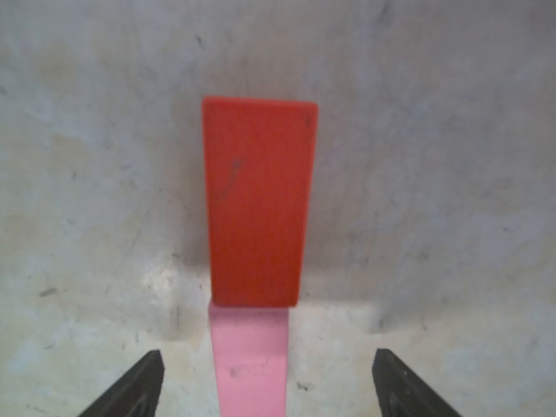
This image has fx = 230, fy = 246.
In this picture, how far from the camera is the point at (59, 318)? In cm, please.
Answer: That's 9.2 cm.
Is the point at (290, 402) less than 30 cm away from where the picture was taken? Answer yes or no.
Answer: Yes
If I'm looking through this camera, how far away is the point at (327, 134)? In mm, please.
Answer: Around 74 mm.
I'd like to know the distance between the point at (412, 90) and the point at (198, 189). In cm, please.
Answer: The distance is about 7.2 cm.
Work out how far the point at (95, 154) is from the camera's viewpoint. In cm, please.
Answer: I'd estimate 7.2 cm.
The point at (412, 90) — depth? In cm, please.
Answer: About 7.2 cm.
